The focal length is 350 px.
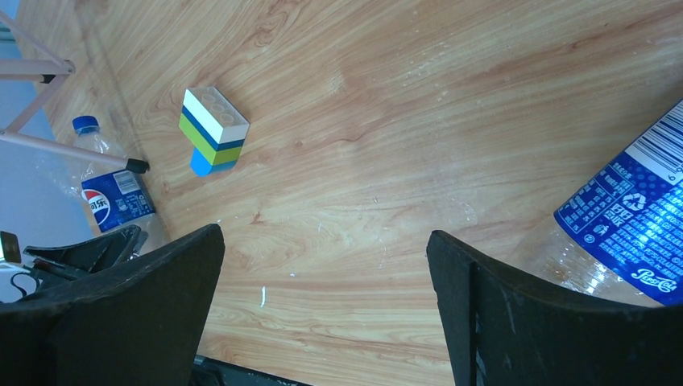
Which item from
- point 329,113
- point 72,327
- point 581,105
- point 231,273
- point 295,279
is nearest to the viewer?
point 72,327

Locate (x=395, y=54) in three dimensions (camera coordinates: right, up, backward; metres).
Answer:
(0.039, 0.092, -0.232)

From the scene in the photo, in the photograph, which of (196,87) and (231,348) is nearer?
(196,87)

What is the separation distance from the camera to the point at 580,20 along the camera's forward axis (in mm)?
170

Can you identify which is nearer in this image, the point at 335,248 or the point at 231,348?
the point at 335,248

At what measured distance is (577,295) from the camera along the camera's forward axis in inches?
2.92

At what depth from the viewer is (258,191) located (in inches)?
14.12

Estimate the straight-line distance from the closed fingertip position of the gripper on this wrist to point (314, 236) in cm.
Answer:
17.9

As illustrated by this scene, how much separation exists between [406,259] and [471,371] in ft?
0.57

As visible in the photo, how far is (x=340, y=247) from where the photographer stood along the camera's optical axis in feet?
1.02

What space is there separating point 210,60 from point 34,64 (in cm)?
31.0

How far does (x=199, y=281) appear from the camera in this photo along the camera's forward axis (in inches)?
4.87

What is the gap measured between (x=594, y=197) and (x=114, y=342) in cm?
18.3

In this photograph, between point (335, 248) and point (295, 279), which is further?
point (295, 279)

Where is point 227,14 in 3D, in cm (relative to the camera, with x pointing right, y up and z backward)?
(-10.3, 16.4, -31.9)

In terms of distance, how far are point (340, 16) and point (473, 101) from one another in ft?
0.38

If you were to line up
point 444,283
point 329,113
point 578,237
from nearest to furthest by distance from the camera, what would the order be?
point 444,283, point 578,237, point 329,113

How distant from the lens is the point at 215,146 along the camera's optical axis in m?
0.33

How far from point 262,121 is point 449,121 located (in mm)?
179

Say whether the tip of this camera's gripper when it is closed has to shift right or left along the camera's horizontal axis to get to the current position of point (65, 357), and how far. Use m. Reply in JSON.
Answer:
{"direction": "left", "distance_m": 0.046}

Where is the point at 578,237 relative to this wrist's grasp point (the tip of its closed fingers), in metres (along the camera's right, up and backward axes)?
(0.114, -0.003, -0.004)

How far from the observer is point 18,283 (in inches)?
16.61

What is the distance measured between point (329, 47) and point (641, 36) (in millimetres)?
184

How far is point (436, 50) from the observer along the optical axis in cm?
21.5

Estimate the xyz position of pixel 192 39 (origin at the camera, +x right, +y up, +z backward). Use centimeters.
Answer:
(-15.2, 15.9, -35.9)

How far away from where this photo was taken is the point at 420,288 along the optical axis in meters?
0.27

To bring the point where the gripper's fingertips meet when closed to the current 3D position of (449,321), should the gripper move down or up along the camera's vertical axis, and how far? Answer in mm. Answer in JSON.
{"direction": "down", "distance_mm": 27}
